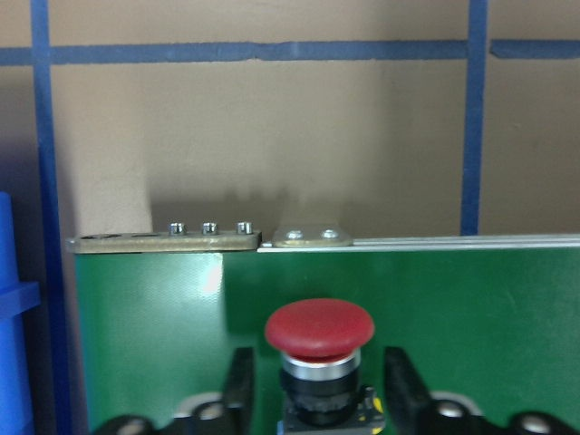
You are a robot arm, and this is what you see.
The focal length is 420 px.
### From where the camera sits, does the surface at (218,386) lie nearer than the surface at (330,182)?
yes

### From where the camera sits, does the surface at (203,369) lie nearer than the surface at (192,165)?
yes

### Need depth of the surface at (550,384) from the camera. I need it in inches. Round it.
about 7 inches

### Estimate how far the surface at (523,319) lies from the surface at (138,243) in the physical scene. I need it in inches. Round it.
about 6 inches

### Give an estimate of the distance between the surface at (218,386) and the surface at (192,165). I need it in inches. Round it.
about 5 inches

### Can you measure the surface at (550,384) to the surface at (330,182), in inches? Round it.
about 5 inches

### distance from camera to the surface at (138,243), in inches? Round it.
about 7 inches

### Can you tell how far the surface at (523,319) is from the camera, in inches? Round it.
about 7 inches

